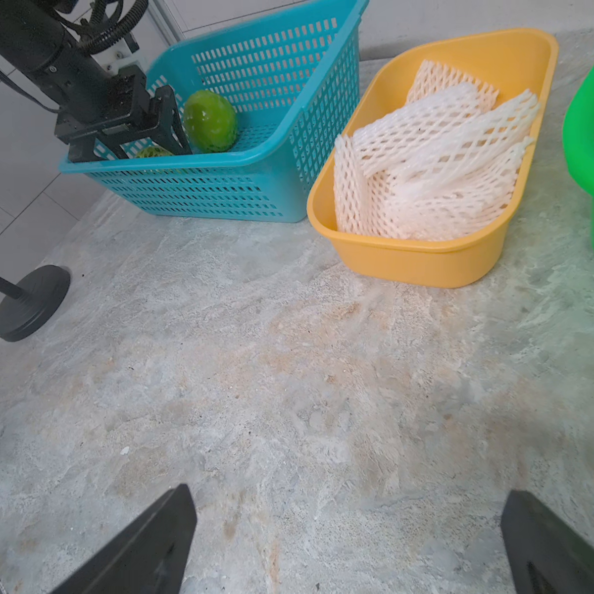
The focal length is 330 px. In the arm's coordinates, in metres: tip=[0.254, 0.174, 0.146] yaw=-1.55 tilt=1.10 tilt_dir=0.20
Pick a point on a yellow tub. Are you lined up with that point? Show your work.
Yellow tub: at (511, 58)
Spot straight below the gripper: (421, 536)
Error right in the picture ≈ 0.136 m
Error up in the picture ≈ 0.359 m
Picture right, in the arm's axes = (cos(yaw), sin(yaw)) = (cos(-1.55), sin(-1.55)) = (0.021, -1.000)
Picture up, in the arm's axes = (-sin(yaw), cos(yaw)) = (1.000, 0.021)
Move = error right × picture right + error up × picture up = 0.136 × (0.021, -1.000) + 0.359 × (1.000, 0.021) = (0.362, -0.128) m
New position = tip + move = (0.254, 0.174) + (0.362, -0.128) = (0.616, 0.046) m
Length of the move = √(0.362² + (-0.128)²) = 0.384 m
Lined up (within 0.02 m)? 0.384 ≥ 0.02, so no
